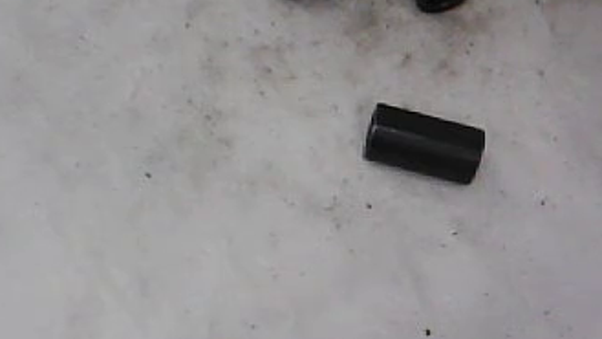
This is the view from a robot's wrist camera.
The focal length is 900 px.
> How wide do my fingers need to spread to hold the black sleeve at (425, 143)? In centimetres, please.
1.7cm
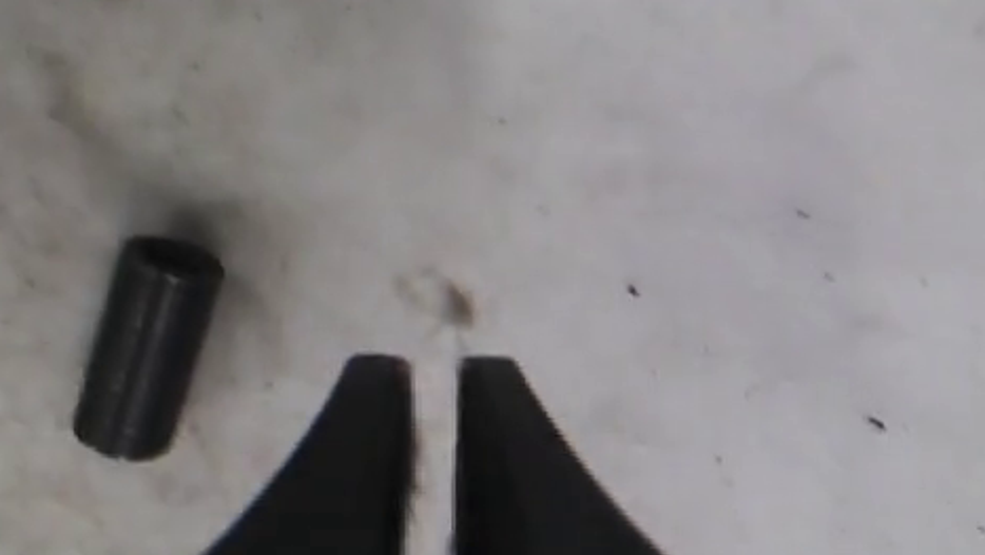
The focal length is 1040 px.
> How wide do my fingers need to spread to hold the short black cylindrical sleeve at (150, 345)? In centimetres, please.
1.8cm
